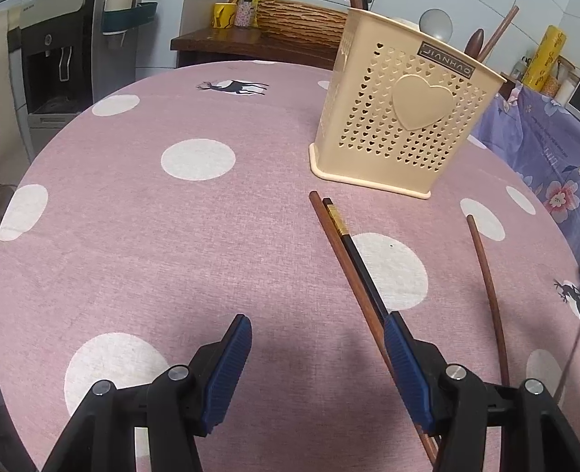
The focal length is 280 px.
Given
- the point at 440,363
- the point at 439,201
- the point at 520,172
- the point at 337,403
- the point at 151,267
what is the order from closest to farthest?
the point at 440,363, the point at 337,403, the point at 151,267, the point at 439,201, the point at 520,172

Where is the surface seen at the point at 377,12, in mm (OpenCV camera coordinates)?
(331, -938, 858)

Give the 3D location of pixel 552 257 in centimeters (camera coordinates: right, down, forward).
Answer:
(37.7, 2.8, 27.3)

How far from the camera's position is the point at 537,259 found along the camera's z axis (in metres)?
0.258

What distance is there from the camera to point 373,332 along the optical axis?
0.162 metres

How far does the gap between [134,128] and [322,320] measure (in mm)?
282

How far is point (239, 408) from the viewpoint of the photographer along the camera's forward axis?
0.398 ft

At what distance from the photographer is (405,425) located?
12.4 cm

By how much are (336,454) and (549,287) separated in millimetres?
317

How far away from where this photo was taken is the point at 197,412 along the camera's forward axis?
63mm

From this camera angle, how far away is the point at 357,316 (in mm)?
170

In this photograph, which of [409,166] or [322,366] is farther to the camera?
[409,166]

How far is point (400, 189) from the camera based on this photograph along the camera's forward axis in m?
0.269

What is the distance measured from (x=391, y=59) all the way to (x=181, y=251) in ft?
0.663

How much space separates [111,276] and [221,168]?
0.441 ft

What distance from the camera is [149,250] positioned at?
173 mm

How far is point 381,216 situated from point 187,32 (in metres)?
0.917

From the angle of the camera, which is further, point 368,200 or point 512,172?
point 512,172

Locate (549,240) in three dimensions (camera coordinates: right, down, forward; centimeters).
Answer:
(40.4, 0.2, 30.1)

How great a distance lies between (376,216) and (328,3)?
111.8cm

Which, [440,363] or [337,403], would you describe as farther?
[337,403]

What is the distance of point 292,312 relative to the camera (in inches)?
6.49

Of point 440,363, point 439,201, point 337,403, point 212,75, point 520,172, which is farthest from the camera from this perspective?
point 520,172
